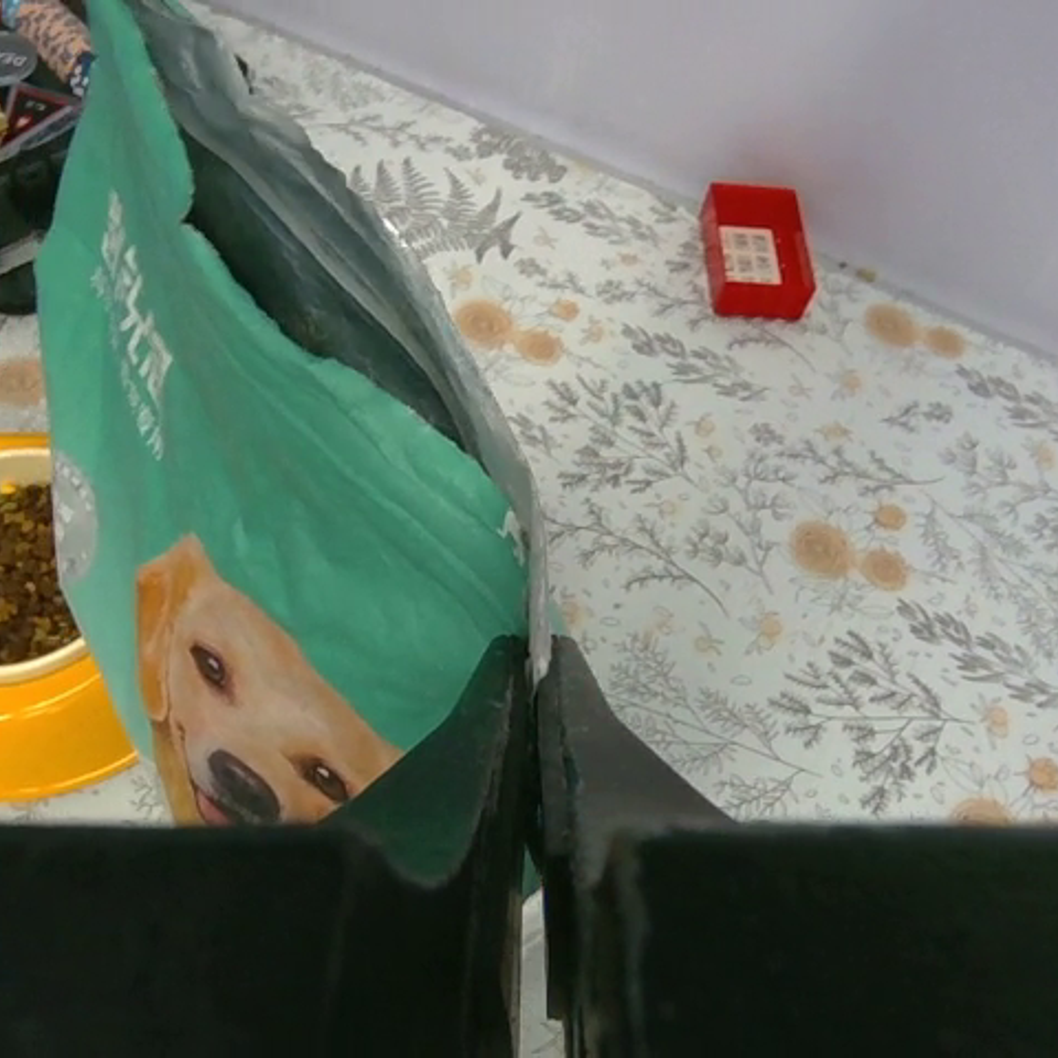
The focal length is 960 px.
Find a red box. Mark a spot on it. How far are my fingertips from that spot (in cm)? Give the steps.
Where the fingertips would meet: pixel (535, 657), depth ≈ 14.9 cm
Red box: pixel (761, 276), depth ≈ 66.6 cm
Ahead = object depth − fingertip depth = 66.6 − 14.9 = 51.7 cm
Right of the fingertips ≈ 15.6 cm
Down from the fingertips ≈ -20.3 cm
Distance = √(ahead² + right² + down²) = √(51.7² + 15.6² + (-20.3)²) = 57.7 cm
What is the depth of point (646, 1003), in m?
0.03
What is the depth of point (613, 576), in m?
0.56
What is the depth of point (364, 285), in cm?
16.2
